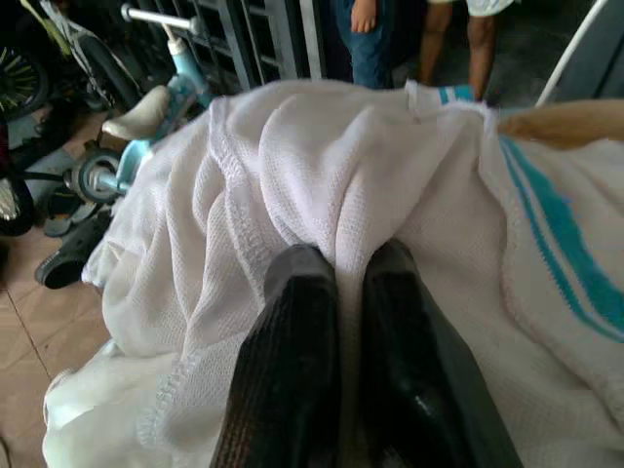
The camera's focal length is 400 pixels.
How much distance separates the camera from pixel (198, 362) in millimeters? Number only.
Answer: 96
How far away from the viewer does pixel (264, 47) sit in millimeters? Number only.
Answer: 1222
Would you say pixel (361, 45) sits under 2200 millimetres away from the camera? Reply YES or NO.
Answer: YES
